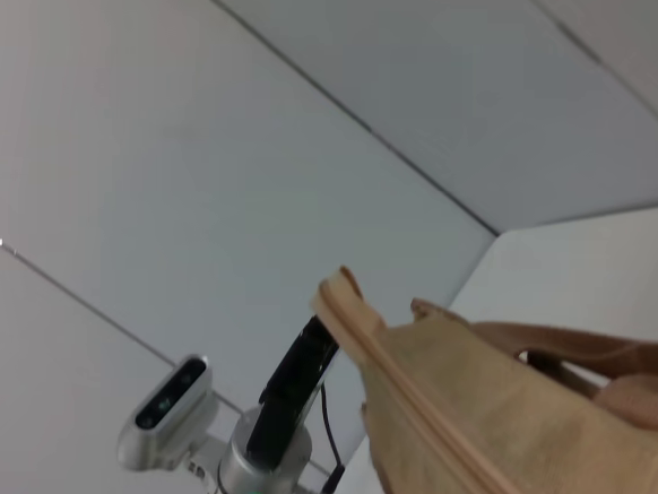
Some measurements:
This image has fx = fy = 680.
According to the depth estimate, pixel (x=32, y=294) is 81.6 centimeters from the camera.
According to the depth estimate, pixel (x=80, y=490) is 81.9 centimeters from the camera.
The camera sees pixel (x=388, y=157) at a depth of 93.7 centimeters.
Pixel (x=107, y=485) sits 82.6 centimeters from the camera.
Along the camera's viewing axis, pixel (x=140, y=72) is 85.9 centimeters out.
